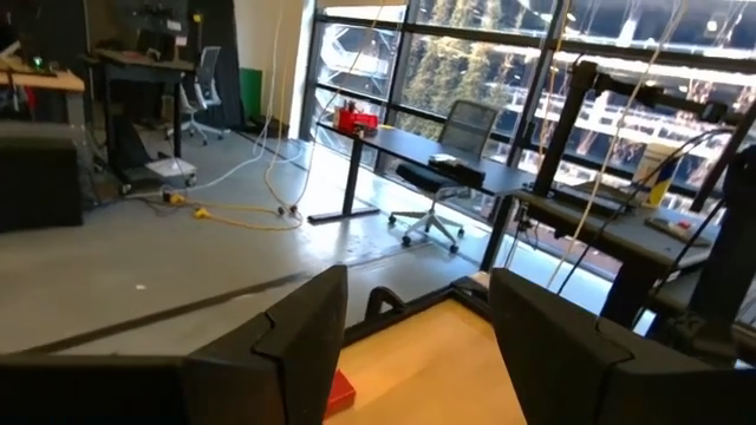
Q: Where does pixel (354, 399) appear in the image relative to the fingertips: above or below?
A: below
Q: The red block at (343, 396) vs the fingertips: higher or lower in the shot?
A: lower
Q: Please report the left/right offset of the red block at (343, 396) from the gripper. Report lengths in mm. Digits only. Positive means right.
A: -60
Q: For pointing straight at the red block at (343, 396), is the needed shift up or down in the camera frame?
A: down
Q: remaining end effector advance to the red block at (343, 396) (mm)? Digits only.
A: 280
